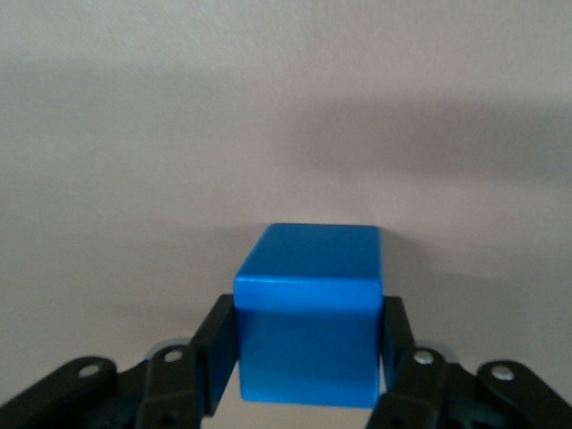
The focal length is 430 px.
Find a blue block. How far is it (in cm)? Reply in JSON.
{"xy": [308, 283], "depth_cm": 14.0}
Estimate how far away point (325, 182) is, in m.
0.177
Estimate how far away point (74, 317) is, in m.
0.200
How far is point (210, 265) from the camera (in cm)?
18.9
